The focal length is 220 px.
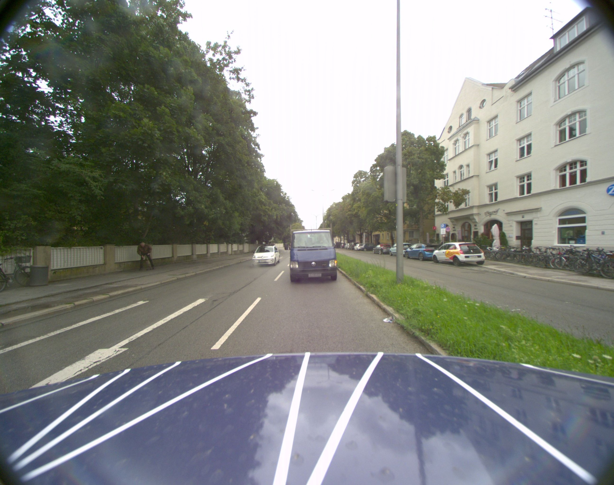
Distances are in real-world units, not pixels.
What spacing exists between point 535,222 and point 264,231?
43.5 metres

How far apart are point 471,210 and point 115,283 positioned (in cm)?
3227

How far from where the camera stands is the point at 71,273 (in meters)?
9.42

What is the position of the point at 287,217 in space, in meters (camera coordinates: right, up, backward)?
(-4.12, 5.61, -43.44)

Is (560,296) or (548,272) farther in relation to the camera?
(548,272)

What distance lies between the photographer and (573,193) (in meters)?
15.9

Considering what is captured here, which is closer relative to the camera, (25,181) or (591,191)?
(25,181)

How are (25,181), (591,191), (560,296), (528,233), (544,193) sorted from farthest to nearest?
(528,233) > (544,193) > (591,191) > (25,181) > (560,296)

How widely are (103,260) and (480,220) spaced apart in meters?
33.2

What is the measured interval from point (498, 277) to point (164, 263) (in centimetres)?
2013

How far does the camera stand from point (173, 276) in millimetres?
11987

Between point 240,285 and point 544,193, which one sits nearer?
point 240,285

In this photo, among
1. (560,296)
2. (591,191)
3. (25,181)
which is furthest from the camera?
(591,191)

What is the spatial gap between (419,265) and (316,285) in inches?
446

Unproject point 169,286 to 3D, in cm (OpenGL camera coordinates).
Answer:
(-602, -180, -933)

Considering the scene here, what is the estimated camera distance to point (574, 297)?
6.60m

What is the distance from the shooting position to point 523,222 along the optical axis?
65.9 feet

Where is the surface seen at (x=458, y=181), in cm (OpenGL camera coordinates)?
(1908, 804, -2738)

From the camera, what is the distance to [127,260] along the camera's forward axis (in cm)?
1256

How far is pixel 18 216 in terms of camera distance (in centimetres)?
762

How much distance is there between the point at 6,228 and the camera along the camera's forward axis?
7337mm

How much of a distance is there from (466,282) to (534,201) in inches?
663

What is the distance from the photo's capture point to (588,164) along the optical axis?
15.1 meters
